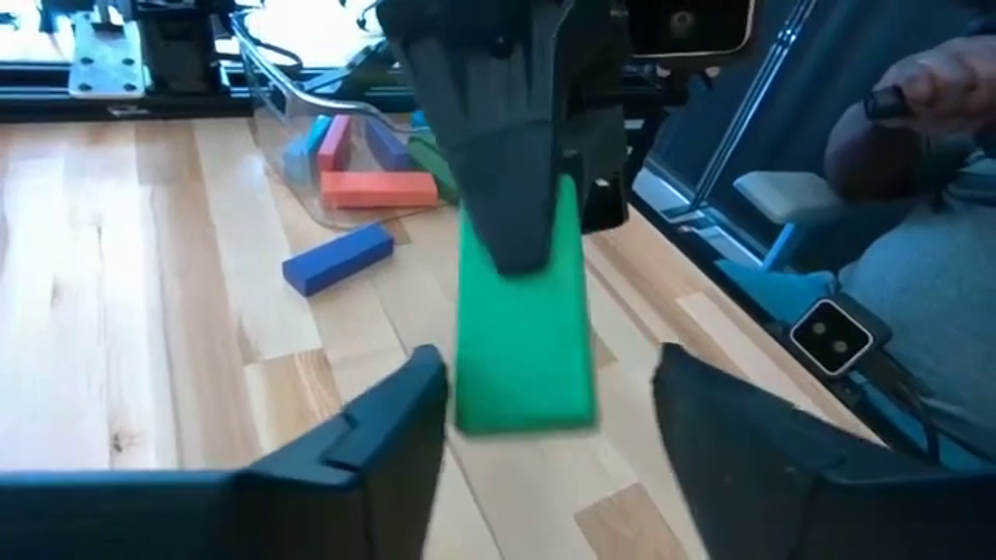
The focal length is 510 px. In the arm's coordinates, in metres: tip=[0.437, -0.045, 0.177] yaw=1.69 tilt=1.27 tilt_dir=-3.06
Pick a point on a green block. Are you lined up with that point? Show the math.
Green block: pixel (523, 391)
Going straight down, the gripper lands at: (549, 373)
Offset right in the image ≈ -0.006 m
Offset up in the image ≈ -0.005 m
Image right, in the arm's axes = (cos(yaw), sin(yaw)) = (cos(1.69), sin(1.69)) = (-0.119, 0.993)
Image up, in the arm's axes = (-sin(yaw), cos(yaw)) = (-0.993, -0.119)
Move = offset right * image right + offset up * image up = -0.006 * (-0.119, 0.993) + (-0.005) * (-0.993, -0.119) = (0.006, -0.005) m
Goal = tip + move = (0.437, -0.045) + (0.006, -0.005) = (0.443, -0.050) m
Distance to move = sqrt(0.006^2 + (-0.005)^2) = 0.008 m
Lined up (within 0.02 m)? 0.008 < 0.02, so yes
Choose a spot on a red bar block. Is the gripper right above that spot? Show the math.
Red bar block: pixel (354, 189)
Going straight down, the gripper lands at: (549, 373)
Offset right in the image ≈ -0.114 m
Offset up in the image ≈ 0.284 m
Image right, in the arm's axes = (cos(yaw), sin(yaw)) = (cos(1.69), sin(1.69)) = (-0.119, 0.993)
Image up, in the arm's axes = (-sin(yaw), cos(yaw)) = (-0.993, -0.119)
Move = offset right * image right + offset up * image up = -0.114 * (-0.119, 0.993) + 0.284 * (-0.993, -0.119) = (-0.268, -0.147) m
Goal = tip + move = (0.437, -0.045) + (-0.268, -0.147) = (0.169, -0.192) m
Distance to move = sqrt((-0.268)^2 + (-0.147)^2) = 0.306 m
Lined up (within 0.02 m)? 0.306 >= 0.02, so no
